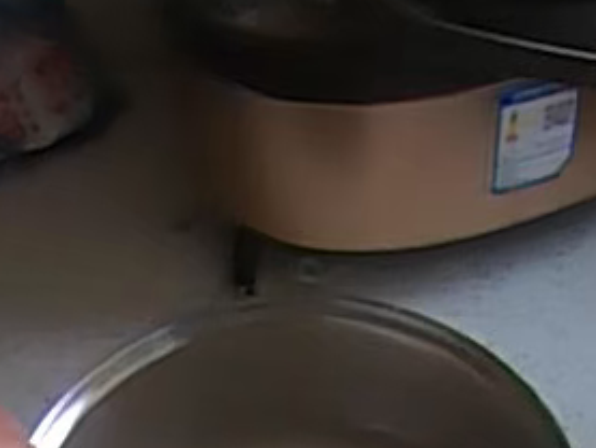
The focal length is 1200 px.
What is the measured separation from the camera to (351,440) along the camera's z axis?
21.10 inches

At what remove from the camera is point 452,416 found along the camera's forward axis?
50.7cm

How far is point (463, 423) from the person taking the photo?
19.91 inches

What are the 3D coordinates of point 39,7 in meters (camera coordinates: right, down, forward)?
(-0.152, -0.128, 0.717)

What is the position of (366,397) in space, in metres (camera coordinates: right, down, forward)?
(0.030, 0.074, 0.521)

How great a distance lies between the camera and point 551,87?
1.839 feet

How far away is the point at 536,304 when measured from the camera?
2.131 feet

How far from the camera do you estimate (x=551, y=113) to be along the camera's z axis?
0.575 metres

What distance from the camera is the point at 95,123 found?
2.484 ft

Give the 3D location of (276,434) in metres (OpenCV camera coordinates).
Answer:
(-0.009, 0.093, 0.544)

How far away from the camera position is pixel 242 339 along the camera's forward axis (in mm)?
517

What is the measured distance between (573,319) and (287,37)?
22.9 centimetres

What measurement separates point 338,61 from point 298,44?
0.066ft

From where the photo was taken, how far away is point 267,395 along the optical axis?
53.4 centimetres

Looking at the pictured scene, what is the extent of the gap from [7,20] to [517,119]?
0.323 m
